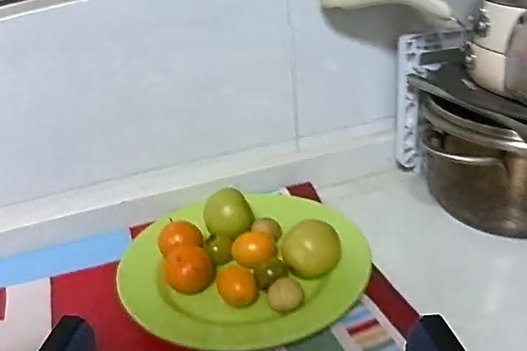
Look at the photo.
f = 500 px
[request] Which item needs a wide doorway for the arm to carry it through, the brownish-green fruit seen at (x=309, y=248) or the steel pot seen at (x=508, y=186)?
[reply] the steel pot
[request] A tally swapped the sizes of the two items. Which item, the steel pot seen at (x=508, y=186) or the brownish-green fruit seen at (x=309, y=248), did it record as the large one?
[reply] the brownish-green fruit
